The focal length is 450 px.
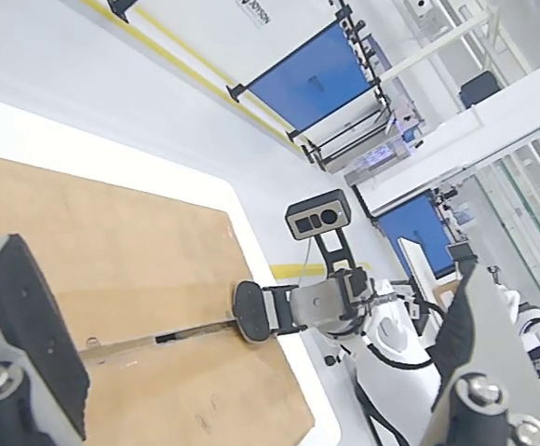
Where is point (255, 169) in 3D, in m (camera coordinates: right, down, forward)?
(-0.108, -0.407, 3.468)

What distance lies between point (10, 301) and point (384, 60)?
648.3cm

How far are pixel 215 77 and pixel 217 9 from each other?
2.210 feet

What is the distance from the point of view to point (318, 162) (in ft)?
17.45

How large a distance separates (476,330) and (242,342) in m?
0.32

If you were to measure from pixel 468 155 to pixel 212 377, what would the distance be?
5.65 m

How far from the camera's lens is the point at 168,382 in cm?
27.5

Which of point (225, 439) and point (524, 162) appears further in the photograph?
point (524, 162)

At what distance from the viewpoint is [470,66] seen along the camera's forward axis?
6.02 meters

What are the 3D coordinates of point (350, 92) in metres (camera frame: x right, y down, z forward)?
(0.765, -1.237, 4.342)

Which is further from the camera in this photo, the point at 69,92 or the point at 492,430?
the point at 69,92

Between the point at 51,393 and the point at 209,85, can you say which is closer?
the point at 51,393

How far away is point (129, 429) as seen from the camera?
0.747ft

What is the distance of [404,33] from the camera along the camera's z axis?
6.10 metres

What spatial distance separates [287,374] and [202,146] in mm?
2471

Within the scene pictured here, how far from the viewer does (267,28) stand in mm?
3196

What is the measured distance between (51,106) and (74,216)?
160.2cm

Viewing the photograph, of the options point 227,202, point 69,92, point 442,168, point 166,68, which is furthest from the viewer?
point 442,168

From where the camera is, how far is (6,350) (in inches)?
3.15

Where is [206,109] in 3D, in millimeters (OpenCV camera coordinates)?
(-443, -794, 3140)

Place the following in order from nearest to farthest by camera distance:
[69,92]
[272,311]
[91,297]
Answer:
[91,297], [272,311], [69,92]

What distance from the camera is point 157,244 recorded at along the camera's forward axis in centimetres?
33.7

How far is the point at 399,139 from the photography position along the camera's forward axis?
5.58m
